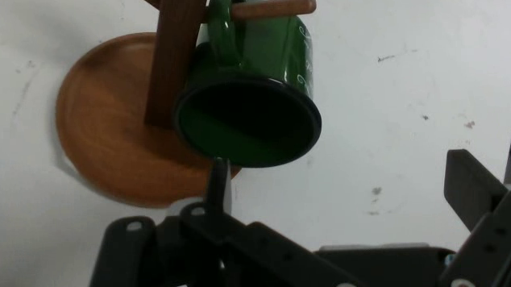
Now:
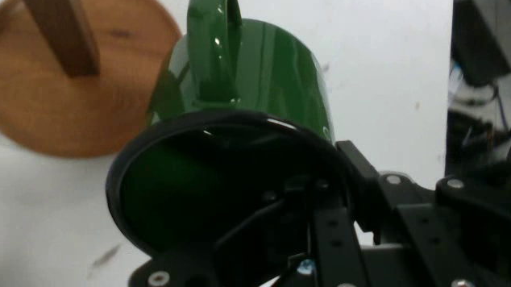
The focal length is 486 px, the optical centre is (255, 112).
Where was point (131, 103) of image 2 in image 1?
[193, 164]
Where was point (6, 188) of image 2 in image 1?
[48, 208]
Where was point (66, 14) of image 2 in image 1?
[185, 58]
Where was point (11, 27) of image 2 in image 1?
[109, 65]
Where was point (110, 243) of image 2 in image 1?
out of view
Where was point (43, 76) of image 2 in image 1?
[122, 115]
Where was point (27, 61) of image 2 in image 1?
[112, 98]
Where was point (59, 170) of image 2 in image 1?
[104, 207]
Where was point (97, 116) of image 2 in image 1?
[158, 166]
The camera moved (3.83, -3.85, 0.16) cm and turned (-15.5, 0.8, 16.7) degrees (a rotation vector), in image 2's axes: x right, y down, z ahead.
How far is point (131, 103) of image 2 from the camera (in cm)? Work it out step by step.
Same point in image 1: (193, 164)
Lens distortion: small
Without the rotation = (193, 164) rotated by (15.5, -0.8, -16.7) degrees = (184, 50)
Parallax in x = 184 - 131 = 53 px
Pixels from centre = 184 - 255 = -71 px
Depth = (focal length * move right - pixels from centre * move ahead) / parallax = (486 * 3.83 - (-71) * 0.16) / 53 = (1861.38 - (-11.36)) / 53 = 1872.74 / 53 = 35.3 cm
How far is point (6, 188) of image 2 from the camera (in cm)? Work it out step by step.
Same point in image 1: (48, 208)
Lens distortion: small
Without the rotation = (48, 208) rotated by (15.5, -0.8, -16.7) degrees = (63, 132)
Parallax in x = 63 - 6 = 57 px
Pixels from centre = 63 - 255 = -192 px
Depth = (focal length * move right - pixels from centre * move ahead) / parallax = (486 * 3.83 - (-192) * 0.16) / 57 = (1861.38 - (-30.72)) / 57 = 1892.1 / 57 = 33.2 cm
